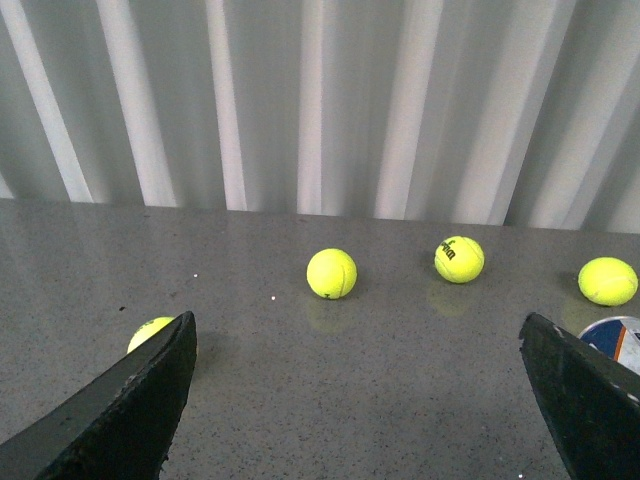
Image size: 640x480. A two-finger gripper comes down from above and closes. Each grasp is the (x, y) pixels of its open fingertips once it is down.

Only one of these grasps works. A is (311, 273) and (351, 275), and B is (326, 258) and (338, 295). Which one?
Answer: B

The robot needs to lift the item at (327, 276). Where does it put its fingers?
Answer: [[303, 272], [360, 276]]

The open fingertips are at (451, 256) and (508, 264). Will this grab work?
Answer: No

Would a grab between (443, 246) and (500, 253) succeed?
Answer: No

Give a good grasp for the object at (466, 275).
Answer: [[427, 254], [489, 271]]

